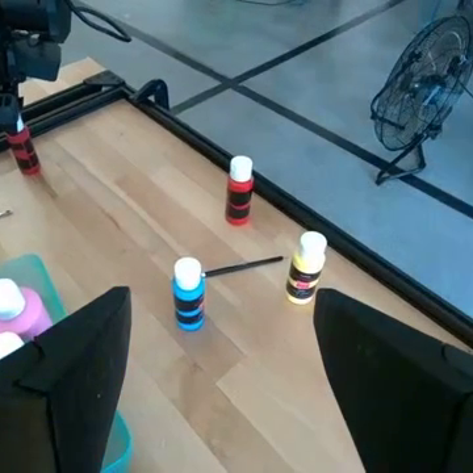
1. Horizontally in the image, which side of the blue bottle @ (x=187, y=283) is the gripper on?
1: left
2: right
2
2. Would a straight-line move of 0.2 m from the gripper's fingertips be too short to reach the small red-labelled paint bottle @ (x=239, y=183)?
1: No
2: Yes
2
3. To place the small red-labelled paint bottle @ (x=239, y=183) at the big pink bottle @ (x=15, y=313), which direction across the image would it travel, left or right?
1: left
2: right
1
